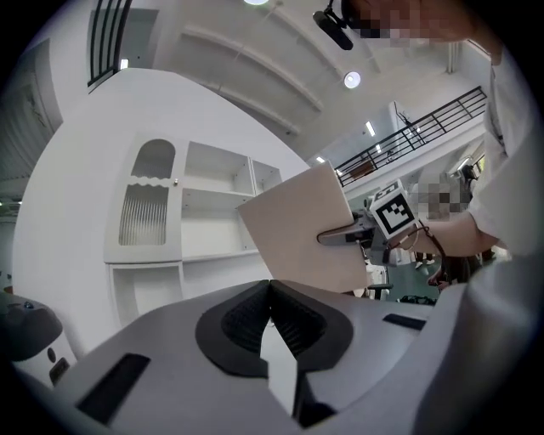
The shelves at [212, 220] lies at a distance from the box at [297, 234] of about 0.62 m.
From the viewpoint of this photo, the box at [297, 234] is 0.28 m away.
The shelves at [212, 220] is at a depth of 0.74 m.
